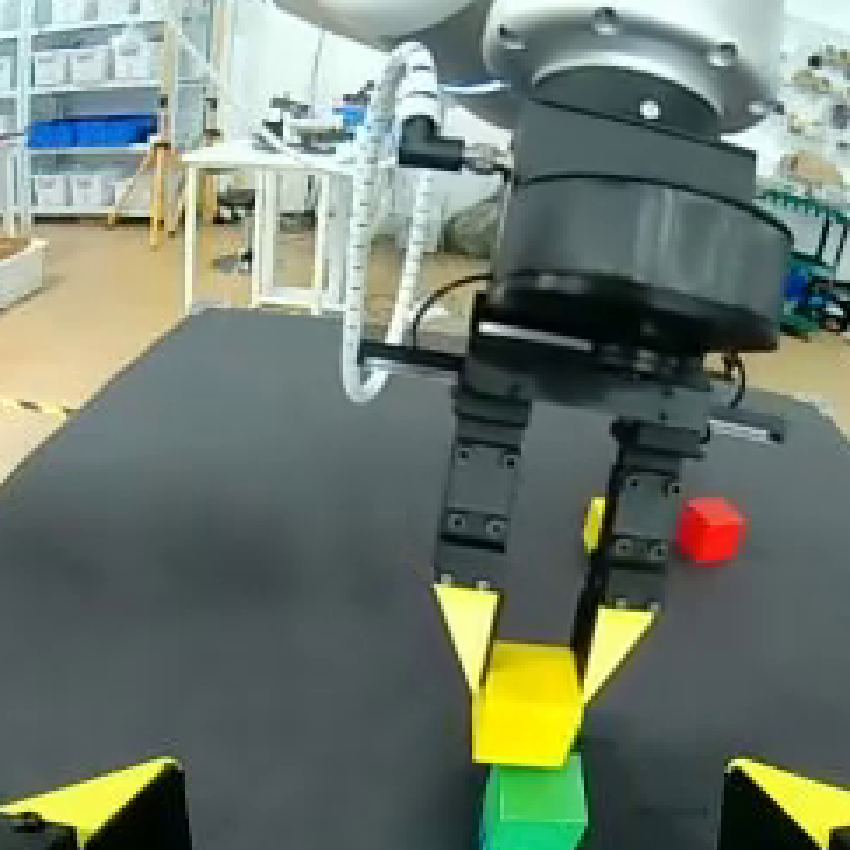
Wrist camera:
### Would a block dropped immediately to the image-right of the red cube at pixel (711, 529) crowd the space between the red cube at pixel (711, 529) and the green cube at pixel (533, 809)?
no

### Which way would you flick the green cube at pixel (533, 809), left or right from the camera's view, to widen its gap to the red cube at pixel (711, 529)?
left

### Pulled directly away from the camera, would the yellow cube at pixel (533, 687) lead the way ahead of the red cube at pixel (711, 529)?
no

### If each object's y is its pixel distance from the top edge of the image, which is nearer zero, the yellow cube at pixel (533, 687) or the red cube at pixel (711, 529)?
the red cube

### A robot must reject the incorrect claim about distance to the camera. Which does it reject: the green cube at pixel (533, 809) is nearer or the red cube at pixel (711, 529) is nearer?
the red cube is nearer

### Measuring distance in pixels from the image's bottom edge, which of the red cube at pixel (711, 529) or the yellow cube at pixel (533, 687) is farther?
the red cube

